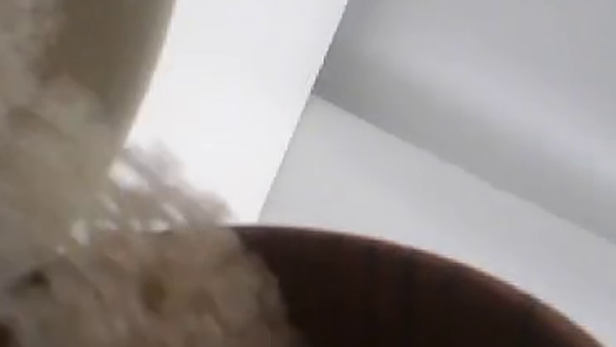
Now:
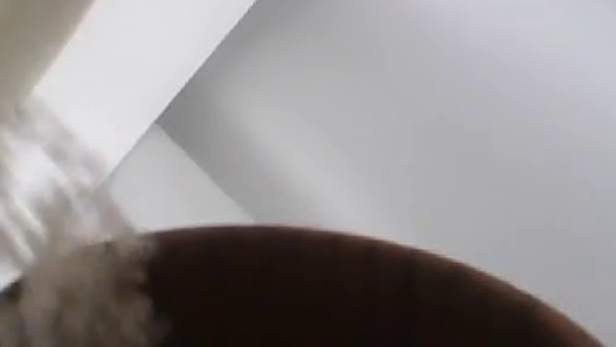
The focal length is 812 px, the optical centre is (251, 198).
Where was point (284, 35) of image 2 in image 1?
out of view
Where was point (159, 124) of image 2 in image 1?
[316, 95]
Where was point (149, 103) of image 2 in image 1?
[298, 76]
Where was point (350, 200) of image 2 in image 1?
[540, 105]
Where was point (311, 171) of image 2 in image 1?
[486, 89]
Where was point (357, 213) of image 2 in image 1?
[551, 117]
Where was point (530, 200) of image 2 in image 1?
out of view
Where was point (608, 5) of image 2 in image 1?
out of view
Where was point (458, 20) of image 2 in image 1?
out of view
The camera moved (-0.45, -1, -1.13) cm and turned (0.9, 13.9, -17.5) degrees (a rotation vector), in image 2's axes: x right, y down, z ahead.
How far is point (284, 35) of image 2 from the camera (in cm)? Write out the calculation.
Match in image 1: out of view, so can't triangulate
Depth ≈ 42.9 cm
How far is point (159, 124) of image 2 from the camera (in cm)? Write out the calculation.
Match in image 1: (316, 95)
Lens distortion: small
Corrected for the turn = (316, 95) rotated by (-0.9, -13.9, 17.5) degrees = (147, 102)
Shift in y = 102 - 124 = -22 px
Pixels from centre = 102 - 198 = -96 px
Depth = (focal length * move down - pixels from centre * move ahead) / shift = (812 * (-1) - (-96) * (-1.13)) / (-22) = (-812 - 108.48) / (-22) = -920.48 / (-22) = 41.8 cm
